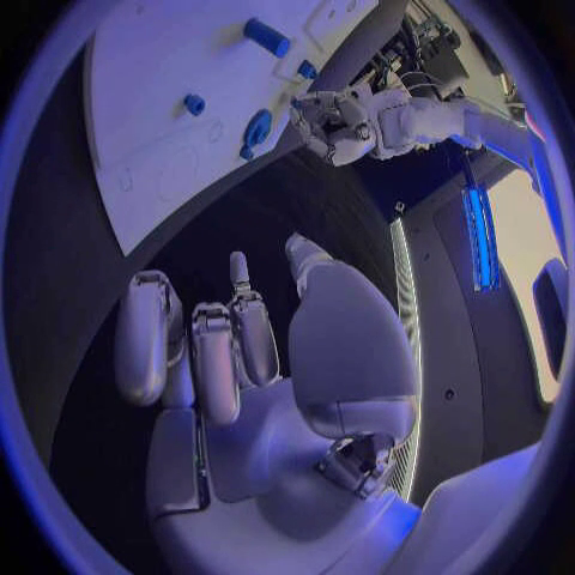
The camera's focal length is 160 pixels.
**Question:** With the spot at (197,174) as zero, what's the depth of the spot at (223,210)? (Unit: cm)
**Answer:** Close to 15.2 centimeters.

**Question:** With the spot at (192,125) as zero, what's the depth of the spot at (183,161)? (Unit: cm)
**Answer:** Close to 2.9 centimeters.

**Question:** With the spot at (165,149) as zero, what's the depth of the spot at (216,206)? (Unit: cm)
**Answer:** Close to 21.7 centimeters.

**Question:** Need depth of the spot at (145,248) from the camera. (Unit: cm)
**Answer:** The spot at (145,248) sits about 19.3 centimeters away.

**Question:** How far would I have to move to get from the spot at (216,206) to the spot at (197,174) in a straight line? (Unit: cm)
**Answer:** approx 14.3 centimeters

**Question:** How far off is the spot at (145,248) from the spot at (183,161)? (Unit: cm)
**Answer:** Approximately 13.0 centimeters.

